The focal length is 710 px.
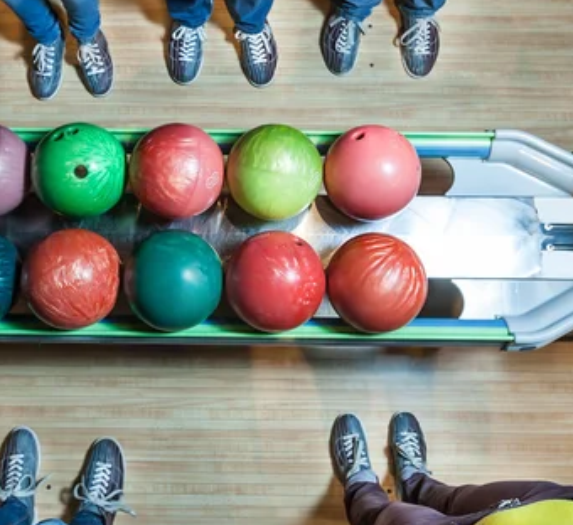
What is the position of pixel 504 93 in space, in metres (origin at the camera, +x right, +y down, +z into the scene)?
(0.62, -0.48, 2.01)

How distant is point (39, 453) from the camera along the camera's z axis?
1802 millimetres

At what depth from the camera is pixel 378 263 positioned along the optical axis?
1.41 meters

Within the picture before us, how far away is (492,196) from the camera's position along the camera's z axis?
65.3 inches

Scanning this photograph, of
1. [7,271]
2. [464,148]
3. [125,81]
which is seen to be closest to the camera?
[7,271]

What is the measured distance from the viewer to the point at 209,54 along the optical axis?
1975 millimetres

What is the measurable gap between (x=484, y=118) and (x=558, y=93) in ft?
0.76

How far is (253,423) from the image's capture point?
1.84 metres

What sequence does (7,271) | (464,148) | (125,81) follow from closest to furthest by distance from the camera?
(7,271) → (464,148) → (125,81)

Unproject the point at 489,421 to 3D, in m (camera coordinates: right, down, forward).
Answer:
(0.51, 0.40, 1.88)

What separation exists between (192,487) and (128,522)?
177mm

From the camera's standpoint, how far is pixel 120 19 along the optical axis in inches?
78.5

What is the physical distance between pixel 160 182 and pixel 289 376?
0.68 meters

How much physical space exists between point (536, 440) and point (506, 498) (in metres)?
0.62

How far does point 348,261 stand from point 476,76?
0.89 meters

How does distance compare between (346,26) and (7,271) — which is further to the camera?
(346,26)

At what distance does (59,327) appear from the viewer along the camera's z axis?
4.72 ft

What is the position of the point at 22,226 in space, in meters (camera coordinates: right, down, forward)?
(-0.59, -0.08, 1.55)

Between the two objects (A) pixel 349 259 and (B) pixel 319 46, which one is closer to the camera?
(A) pixel 349 259

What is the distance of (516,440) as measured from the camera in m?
1.87

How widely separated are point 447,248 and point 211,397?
703 millimetres

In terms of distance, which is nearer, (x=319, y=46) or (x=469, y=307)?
(x=469, y=307)

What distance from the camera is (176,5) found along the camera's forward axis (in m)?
1.79
